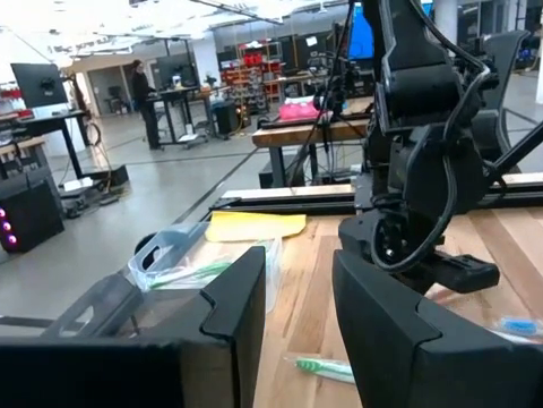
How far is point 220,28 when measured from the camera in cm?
597.5

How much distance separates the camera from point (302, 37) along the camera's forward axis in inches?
223.22

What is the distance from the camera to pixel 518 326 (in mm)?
398

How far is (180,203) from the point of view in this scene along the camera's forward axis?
404.4 centimetres

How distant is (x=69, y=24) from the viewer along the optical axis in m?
5.519

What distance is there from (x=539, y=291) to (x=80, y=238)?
12.174 ft

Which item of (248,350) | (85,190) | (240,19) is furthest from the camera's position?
(240,19)

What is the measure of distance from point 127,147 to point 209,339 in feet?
22.298

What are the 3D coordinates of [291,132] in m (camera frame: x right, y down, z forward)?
(0.108, -0.396, 2.029)

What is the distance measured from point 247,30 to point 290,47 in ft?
2.619

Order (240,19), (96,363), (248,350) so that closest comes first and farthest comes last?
(96,363), (248,350), (240,19)

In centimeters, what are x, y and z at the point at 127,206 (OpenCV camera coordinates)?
(-166.1, 3.4, 419.2)

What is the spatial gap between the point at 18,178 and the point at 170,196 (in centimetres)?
151.2

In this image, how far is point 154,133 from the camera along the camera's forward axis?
20.075 ft

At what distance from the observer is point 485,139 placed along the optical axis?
6.778ft

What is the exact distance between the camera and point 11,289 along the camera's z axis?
8.744 feet

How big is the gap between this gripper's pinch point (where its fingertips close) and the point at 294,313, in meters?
0.396

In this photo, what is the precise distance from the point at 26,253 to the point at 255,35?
4615 mm

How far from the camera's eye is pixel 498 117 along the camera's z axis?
1973mm

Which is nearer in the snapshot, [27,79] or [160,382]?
[160,382]

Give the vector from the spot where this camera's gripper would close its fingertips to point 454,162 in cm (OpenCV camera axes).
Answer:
(14.0, -5.4, 19.0)

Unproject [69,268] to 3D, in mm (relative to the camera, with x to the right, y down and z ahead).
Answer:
(-1612, 511, 2884)

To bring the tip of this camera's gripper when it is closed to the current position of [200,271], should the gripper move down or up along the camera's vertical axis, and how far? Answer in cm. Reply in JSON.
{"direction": "down", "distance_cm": 7.7}

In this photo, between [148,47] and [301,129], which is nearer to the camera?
[301,129]

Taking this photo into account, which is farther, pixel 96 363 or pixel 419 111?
pixel 419 111

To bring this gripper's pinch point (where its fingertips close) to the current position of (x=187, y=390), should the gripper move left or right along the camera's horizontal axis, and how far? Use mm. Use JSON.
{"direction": "left", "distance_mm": 17}

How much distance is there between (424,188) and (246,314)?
10.90 inches
